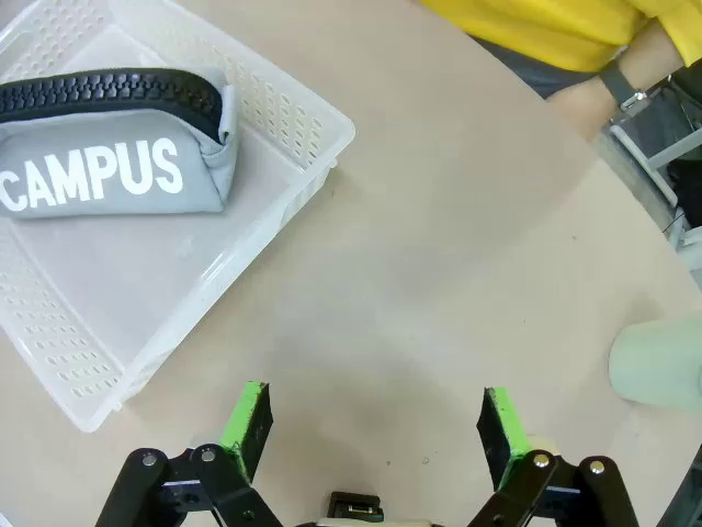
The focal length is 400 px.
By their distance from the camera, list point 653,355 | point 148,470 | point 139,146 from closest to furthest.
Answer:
point 148,470 < point 139,146 < point 653,355

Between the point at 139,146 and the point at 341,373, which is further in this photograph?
the point at 341,373

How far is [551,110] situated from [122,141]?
347 millimetres

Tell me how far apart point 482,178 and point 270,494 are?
0.902 feet

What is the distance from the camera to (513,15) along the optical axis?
0.291 metres

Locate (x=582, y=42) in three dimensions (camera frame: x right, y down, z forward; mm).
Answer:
(222, -221, 289)

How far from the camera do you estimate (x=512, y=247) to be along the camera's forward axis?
11.07 inches

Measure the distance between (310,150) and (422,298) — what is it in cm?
12.2

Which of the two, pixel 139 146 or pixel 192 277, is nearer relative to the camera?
pixel 139 146

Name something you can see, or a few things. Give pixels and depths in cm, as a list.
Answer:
- pale green cup (658,365): 22.2 cm
- basket (330,136): 21.1 cm
- pouch (110,176): 21.5 cm
- watch (622,89): 31.0 cm

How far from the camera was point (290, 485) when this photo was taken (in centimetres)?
23.4

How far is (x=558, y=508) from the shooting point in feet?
0.279

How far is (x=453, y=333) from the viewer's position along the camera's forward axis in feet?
0.868

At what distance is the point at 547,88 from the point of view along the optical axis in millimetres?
359

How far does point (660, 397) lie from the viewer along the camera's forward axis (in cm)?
22.0

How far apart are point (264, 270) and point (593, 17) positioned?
0.356 m

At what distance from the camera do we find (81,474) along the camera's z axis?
0.705 ft

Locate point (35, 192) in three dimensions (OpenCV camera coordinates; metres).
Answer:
(-0.224, -0.057, 0.213)
